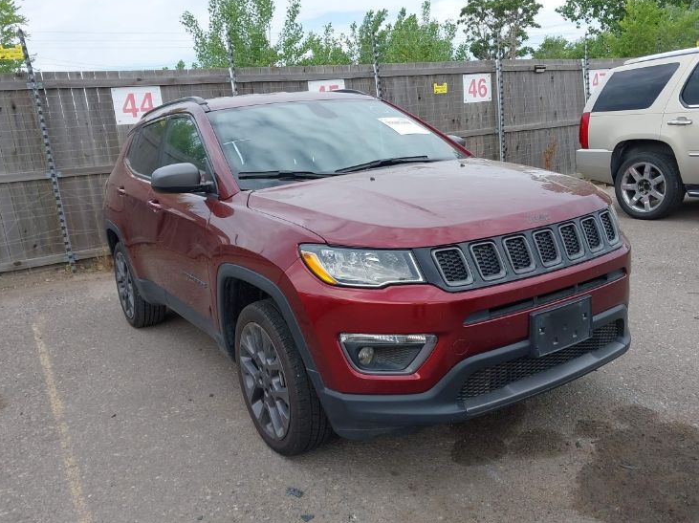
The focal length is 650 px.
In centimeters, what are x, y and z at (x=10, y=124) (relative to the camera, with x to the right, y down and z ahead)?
(-389, -157, 762)

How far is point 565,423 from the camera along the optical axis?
11.0 ft

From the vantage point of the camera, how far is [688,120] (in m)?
7.32

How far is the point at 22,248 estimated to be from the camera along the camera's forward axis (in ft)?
25.8

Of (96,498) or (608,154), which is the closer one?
(96,498)

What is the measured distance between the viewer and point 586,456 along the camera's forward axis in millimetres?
3035

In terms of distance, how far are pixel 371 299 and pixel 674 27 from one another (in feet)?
57.5

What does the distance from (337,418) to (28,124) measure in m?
6.60

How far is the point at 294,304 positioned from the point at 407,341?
52cm

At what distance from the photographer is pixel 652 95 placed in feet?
25.4

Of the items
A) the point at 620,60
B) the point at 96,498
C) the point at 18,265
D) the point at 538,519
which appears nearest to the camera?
the point at 538,519

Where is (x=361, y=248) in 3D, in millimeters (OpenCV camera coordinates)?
(51, -54, 2636)

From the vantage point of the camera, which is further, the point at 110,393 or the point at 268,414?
the point at 110,393

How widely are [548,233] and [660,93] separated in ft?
19.4

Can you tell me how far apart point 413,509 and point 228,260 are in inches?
58.1

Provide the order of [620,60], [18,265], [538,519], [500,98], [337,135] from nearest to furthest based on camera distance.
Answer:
[538,519]
[337,135]
[18,265]
[500,98]
[620,60]

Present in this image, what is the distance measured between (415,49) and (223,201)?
104ft

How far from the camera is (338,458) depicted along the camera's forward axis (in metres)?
3.25

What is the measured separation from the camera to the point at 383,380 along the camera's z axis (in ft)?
8.56

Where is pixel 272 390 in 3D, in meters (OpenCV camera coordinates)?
(-0.37, 0.63, 3.17)

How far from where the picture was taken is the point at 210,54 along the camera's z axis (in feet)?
122

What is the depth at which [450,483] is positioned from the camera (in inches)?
116

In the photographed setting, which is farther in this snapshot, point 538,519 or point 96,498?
point 96,498
